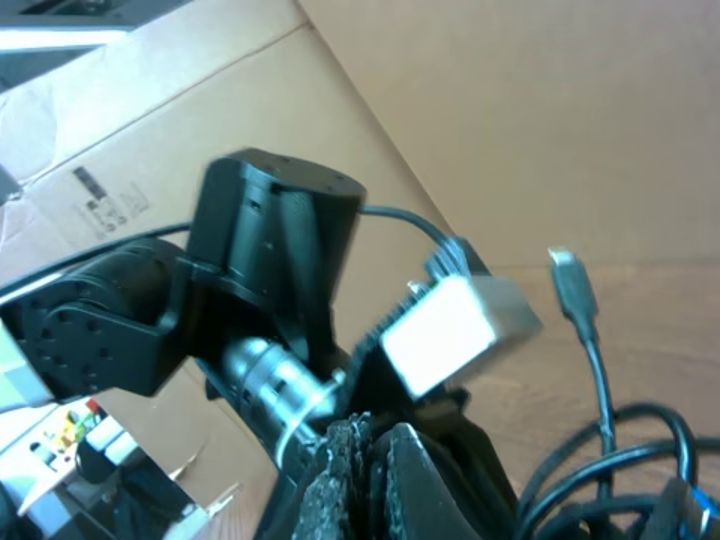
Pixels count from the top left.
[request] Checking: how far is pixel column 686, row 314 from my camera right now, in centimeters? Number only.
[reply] 54.3
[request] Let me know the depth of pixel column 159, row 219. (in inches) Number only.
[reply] 37.2
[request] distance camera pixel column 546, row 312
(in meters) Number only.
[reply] 0.747
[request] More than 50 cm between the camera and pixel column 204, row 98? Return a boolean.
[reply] True
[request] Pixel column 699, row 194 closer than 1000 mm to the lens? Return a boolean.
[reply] True
